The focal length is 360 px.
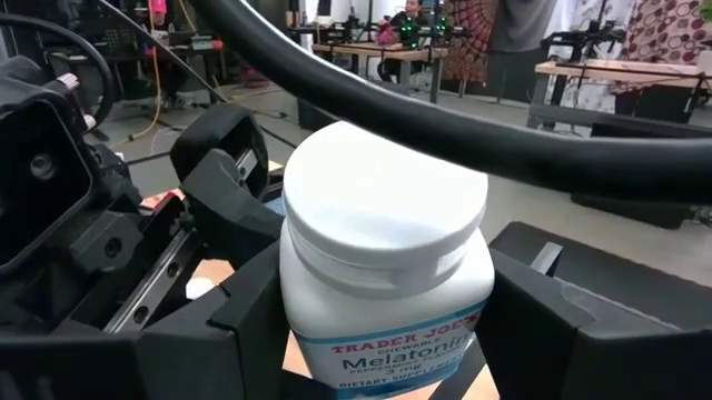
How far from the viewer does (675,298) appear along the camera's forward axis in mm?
1566

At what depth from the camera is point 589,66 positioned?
2.287 meters

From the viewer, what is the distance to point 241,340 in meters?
0.061

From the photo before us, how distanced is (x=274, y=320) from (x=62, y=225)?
0.326 feet

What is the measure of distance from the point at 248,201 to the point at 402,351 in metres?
0.087

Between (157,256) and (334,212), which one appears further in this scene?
(157,256)

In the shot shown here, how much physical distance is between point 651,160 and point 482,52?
17.253 ft

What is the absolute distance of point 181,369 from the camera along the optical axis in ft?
0.140

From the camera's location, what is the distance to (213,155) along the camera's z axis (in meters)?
0.153

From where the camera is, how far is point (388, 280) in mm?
71

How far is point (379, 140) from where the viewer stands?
0.273 feet

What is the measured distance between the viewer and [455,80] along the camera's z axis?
16.801 feet

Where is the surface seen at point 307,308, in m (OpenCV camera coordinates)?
(-0.010, 0.024, 0.077)

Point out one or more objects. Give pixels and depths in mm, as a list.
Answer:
- white-capped medicine bottle [384,211]: 70 mm

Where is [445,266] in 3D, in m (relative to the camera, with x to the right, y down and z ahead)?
(0.018, 0.014, 0.072)

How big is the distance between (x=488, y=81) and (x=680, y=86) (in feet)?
9.448
